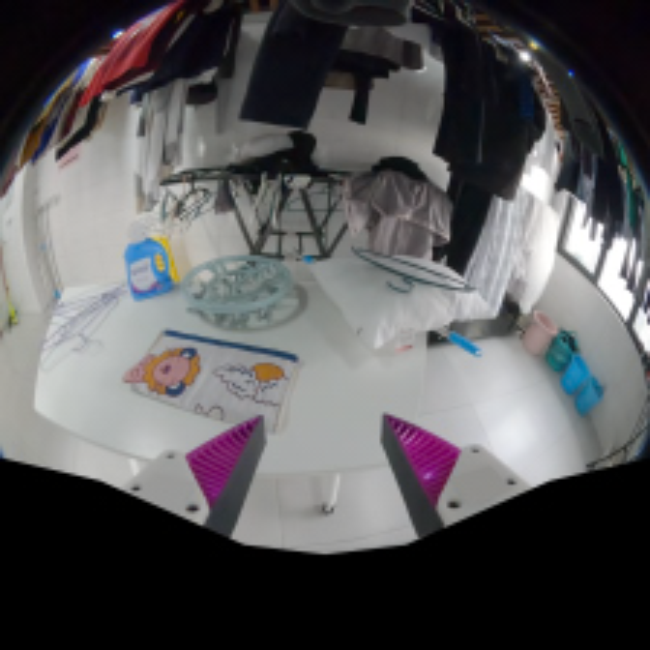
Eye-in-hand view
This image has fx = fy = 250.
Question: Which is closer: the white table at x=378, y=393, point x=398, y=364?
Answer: The nearer one is the white table at x=378, y=393.

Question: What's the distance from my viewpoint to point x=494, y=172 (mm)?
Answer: I'd say 846 mm.

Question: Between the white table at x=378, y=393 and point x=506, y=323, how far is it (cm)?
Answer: Somewhere around 249.7 cm.

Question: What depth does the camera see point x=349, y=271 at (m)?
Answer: Maybe 0.665 m.

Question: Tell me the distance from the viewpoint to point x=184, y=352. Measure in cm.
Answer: I'd estimate 50.3 cm.

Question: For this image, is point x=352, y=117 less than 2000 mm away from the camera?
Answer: Yes

